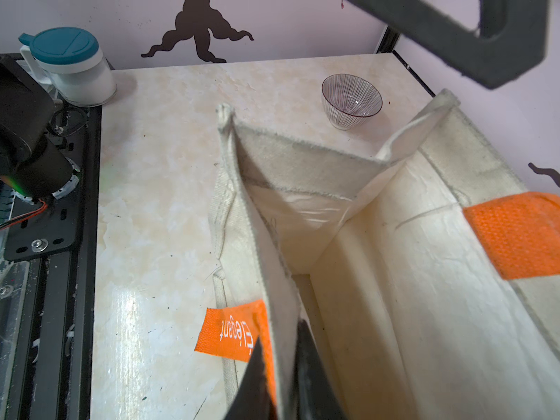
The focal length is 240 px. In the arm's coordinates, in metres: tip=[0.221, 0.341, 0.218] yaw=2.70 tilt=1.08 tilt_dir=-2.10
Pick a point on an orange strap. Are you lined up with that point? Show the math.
Orange strap: at (534, 242)
Going straight down, the gripper lands at: (286, 336)
Gap right in the image ≈ 0.116 m
Gap up in the image ≈ 0.037 m
Image right, in the arm's axes = (cos(yaw), sin(yaw)) = (cos(2.70), sin(2.70)) = (-0.904, 0.427)
Image up, in the arm's axes = (-sin(yaw), cos(yaw)) = (-0.427, -0.904)
Move = gap right × image right + gap up × image up = 0.116 × (-0.904, 0.427) + 0.037 × (-0.427, -0.904) = (-0.121, 0.016) m
Target = tip + move = (0.221, 0.341) + (-0.121, 0.016) = (0.100, 0.357) m
Distance to move = √((-0.121)² + 0.016²) = 0.122 m
Lined up (within 0.02 m)? 0.122 ≥ 0.02, so no
